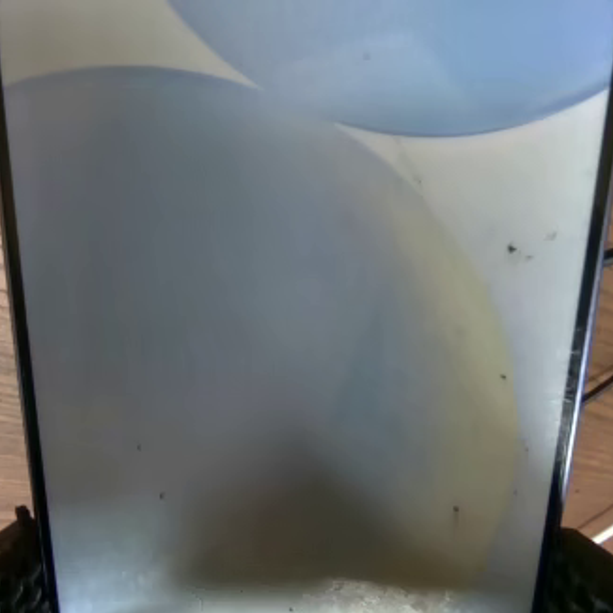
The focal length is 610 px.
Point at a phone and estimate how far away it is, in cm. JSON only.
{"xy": [309, 172], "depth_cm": 7.0}
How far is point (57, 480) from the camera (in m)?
0.083
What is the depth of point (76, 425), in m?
0.081
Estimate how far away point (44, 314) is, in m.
0.077
